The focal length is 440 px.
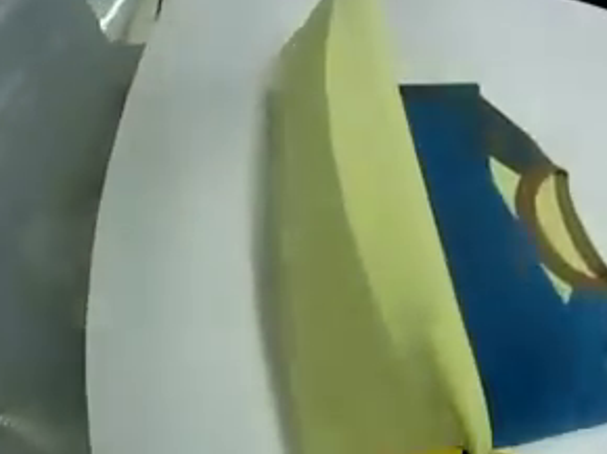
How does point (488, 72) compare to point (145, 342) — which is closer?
point (145, 342)

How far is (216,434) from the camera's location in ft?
0.800

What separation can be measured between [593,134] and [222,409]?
45.7 centimetres

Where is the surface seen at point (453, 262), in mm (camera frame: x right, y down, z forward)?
(107, 26, 304)

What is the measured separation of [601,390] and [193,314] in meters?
0.287

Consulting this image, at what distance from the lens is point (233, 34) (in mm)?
463

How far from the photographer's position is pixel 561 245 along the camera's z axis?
315 mm

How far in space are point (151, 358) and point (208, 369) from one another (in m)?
0.040

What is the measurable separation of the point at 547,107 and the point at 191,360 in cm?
43.4

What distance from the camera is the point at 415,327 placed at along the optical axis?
0.480ft

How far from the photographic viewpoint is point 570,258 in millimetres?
308

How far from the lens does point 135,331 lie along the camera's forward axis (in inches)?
10.97

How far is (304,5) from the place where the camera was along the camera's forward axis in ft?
1.665

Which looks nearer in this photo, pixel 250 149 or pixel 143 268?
pixel 143 268

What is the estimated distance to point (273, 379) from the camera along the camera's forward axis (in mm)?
263

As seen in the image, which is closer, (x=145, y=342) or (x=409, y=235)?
(x=409, y=235)

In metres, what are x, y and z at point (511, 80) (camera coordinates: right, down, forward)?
(0.227, -0.174, 0.448)
